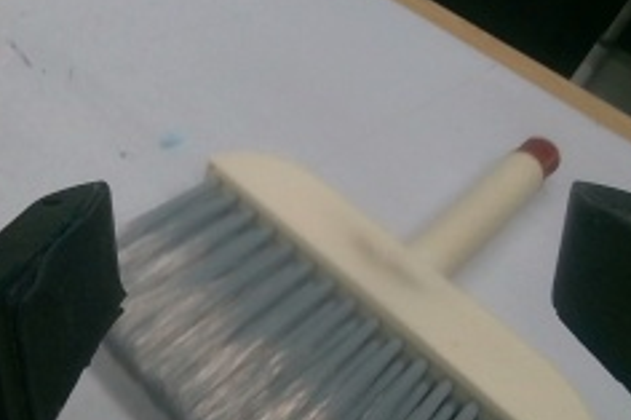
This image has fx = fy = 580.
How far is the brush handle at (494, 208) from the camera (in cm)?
25.8
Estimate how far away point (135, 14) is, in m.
0.326
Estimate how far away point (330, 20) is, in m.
0.396
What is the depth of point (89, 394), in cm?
16.4
